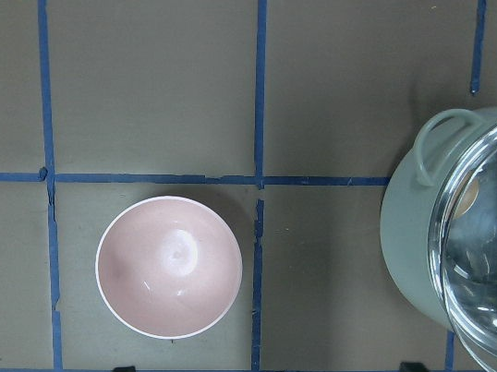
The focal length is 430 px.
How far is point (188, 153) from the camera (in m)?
0.48
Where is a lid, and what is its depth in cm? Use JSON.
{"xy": [476, 235], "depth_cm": 46.9}
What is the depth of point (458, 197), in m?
0.37
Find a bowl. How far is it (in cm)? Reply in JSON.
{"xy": [168, 256], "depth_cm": 49.4}
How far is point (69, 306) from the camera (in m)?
0.51
